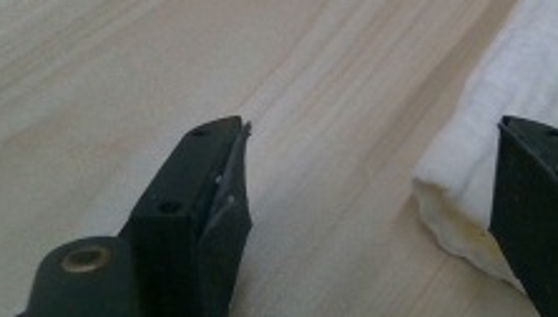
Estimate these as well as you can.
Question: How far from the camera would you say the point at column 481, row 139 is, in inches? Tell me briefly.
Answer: Looks like 4.9 in.

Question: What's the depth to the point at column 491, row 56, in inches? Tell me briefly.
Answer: Somewhere near 6.0 in.

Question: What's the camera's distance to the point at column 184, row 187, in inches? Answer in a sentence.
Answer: It's roughly 3.0 in from the lens.

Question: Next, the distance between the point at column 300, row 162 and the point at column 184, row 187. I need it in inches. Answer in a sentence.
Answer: That's roughly 2.4 in.

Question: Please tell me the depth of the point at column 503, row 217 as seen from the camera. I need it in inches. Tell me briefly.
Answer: Maybe 3.6 in.

